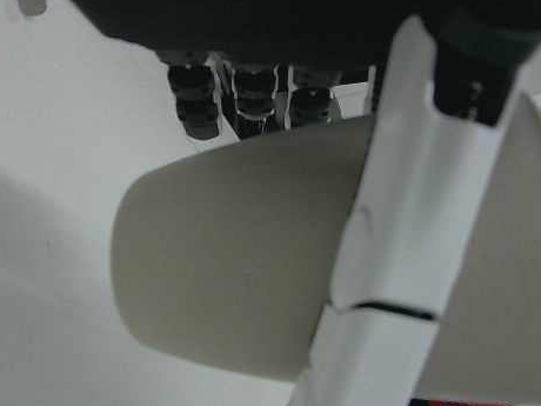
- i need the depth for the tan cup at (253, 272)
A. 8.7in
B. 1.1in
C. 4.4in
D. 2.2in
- C
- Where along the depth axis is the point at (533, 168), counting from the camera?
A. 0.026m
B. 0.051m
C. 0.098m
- C
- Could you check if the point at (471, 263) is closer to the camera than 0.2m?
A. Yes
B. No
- A
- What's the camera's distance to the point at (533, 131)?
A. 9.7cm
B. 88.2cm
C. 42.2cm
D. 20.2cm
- A
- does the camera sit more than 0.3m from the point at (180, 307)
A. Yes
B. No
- B
